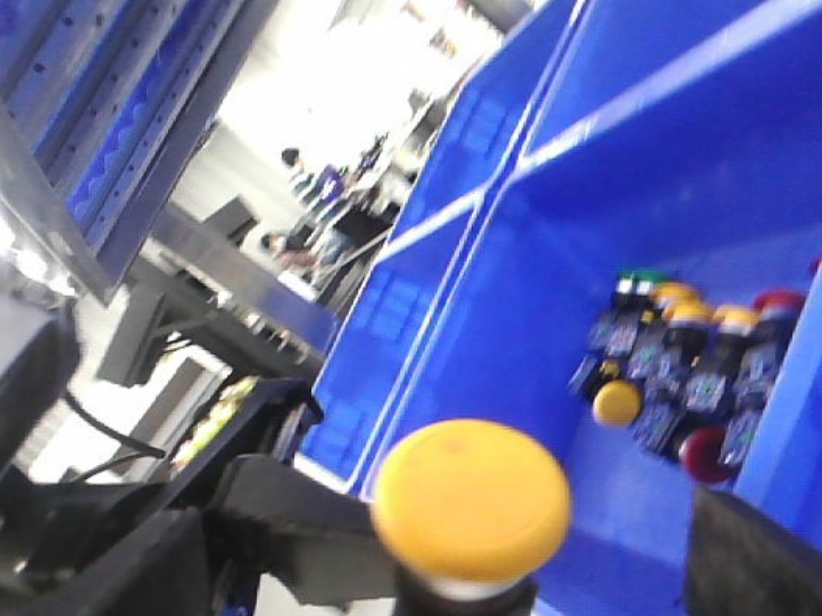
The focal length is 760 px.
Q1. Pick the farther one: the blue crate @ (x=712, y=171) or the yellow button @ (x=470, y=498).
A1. My answer is the blue crate.

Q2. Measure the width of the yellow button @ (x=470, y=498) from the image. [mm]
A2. Approximately 37 mm.

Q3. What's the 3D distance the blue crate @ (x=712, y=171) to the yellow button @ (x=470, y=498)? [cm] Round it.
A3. 44 cm

